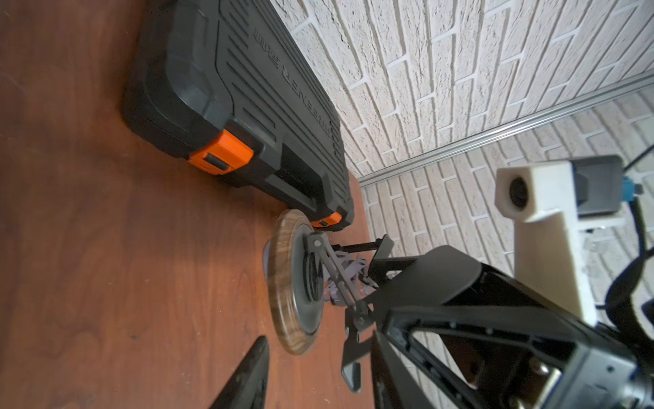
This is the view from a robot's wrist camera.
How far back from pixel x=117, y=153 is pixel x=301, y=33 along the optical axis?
about 0.242m
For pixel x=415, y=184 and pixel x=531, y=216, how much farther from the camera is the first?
about 0.721m
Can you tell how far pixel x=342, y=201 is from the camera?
about 0.398m
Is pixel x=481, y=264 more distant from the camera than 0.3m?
no
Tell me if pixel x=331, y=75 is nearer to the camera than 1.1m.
yes
